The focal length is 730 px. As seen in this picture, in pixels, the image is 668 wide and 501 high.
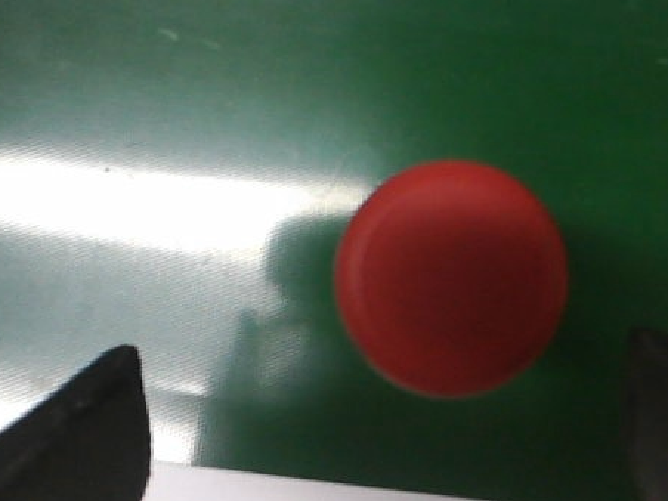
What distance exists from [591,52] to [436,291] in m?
0.099

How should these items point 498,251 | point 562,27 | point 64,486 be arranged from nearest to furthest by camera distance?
point 64,486, point 498,251, point 562,27

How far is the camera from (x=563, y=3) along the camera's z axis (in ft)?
0.631

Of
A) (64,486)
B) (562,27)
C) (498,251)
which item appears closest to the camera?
(64,486)

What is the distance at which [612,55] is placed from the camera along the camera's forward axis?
0.629ft

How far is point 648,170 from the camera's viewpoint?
0.629 feet

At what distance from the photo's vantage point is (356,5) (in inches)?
7.62

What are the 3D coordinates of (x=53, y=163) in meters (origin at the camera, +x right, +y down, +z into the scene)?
(-0.073, -0.023, 0.195)

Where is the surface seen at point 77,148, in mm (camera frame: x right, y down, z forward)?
(-67, -27, 195)

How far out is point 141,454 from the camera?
11.7cm

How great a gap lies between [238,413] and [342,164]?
7.0cm

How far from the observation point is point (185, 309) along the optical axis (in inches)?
7.65

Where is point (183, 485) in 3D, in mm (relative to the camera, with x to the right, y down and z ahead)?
(-52, 81, 266)

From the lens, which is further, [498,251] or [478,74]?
[478,74]

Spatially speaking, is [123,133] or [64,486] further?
[123,133]

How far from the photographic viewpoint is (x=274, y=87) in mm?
194

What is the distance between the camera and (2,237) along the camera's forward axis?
195mm

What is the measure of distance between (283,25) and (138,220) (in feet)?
0.212

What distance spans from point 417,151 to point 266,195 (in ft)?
0.138

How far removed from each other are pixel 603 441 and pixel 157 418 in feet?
0.380

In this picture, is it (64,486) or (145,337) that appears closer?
(64,486)

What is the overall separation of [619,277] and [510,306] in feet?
0.241

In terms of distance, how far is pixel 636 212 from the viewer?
19.2 cm
